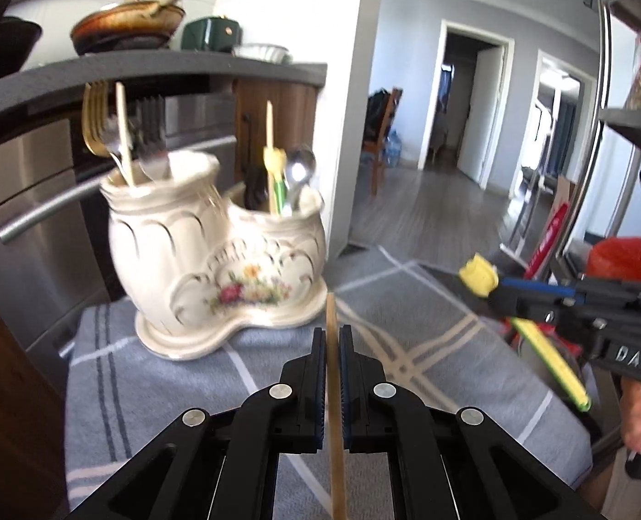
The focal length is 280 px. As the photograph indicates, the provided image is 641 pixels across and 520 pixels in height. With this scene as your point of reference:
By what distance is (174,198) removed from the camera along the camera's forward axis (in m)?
0.144

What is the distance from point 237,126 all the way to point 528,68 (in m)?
3.578

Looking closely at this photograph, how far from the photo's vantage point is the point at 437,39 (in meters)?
2.328

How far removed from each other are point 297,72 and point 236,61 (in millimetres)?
274

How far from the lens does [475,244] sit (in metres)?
1.614

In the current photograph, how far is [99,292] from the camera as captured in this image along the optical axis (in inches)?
14.89

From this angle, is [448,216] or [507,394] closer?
[507,394]

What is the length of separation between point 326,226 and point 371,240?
17.65 inches

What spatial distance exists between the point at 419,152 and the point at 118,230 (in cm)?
356.7

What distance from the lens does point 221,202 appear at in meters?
0.185

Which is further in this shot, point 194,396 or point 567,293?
point 194,396

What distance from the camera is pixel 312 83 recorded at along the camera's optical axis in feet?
2.578

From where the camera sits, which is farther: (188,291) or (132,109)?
(132,109)

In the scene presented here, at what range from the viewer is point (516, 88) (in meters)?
2.252

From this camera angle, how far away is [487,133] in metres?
2.835

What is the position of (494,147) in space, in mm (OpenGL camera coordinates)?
(2087, 1394, -2746)

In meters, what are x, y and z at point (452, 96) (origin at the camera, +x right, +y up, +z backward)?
(2.069, 2.649, -3.616)
